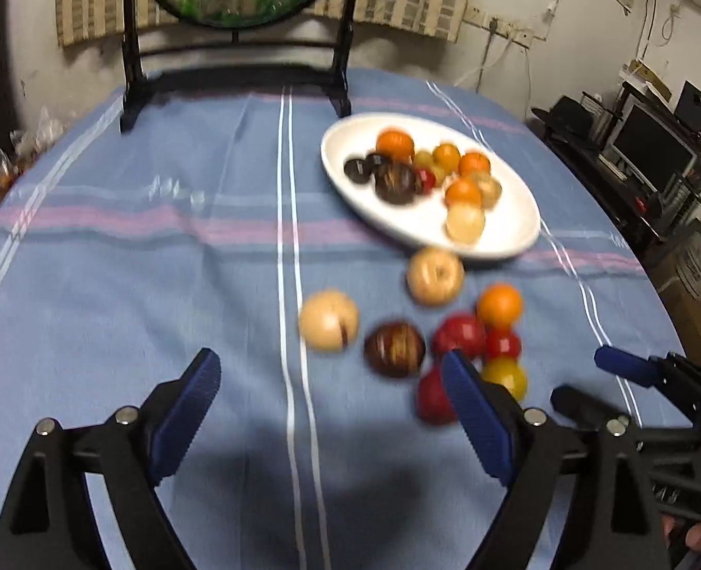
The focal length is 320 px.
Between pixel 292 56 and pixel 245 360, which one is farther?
pixel 292 56

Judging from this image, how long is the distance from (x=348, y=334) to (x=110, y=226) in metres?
0.23

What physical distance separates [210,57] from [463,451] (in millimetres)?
1242

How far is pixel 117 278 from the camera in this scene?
7.82 inches

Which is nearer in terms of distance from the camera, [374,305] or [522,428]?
[522,428]

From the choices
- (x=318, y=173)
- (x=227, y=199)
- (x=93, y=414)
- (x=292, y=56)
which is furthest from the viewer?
(x=292, y=56)

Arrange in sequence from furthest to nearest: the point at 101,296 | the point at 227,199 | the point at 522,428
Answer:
the point at 227,199 → the point at 101,296 → the point at 522,428

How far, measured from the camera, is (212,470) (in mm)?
145

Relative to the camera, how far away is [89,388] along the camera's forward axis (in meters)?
0.15

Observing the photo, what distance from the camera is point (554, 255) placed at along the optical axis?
31.4 centimetres

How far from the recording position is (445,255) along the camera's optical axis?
0.24 metres

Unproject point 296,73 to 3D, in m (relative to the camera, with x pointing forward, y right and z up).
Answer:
(0.419, -0.082, 0.336)

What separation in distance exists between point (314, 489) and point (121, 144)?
446mm

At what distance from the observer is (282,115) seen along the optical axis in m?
0.41

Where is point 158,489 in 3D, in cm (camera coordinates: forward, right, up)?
(12.8, -10.5, -12.0)

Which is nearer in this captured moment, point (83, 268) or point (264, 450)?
point (264, 450)

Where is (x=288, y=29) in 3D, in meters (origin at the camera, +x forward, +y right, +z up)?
(0.800, -0.196, 0.859)

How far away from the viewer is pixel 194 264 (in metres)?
0.22

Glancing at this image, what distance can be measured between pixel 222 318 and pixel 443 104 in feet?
1.81

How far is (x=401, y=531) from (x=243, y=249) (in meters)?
0.23

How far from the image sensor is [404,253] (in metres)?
0.28

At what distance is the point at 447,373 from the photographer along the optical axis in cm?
11.5

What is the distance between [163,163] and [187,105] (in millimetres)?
177
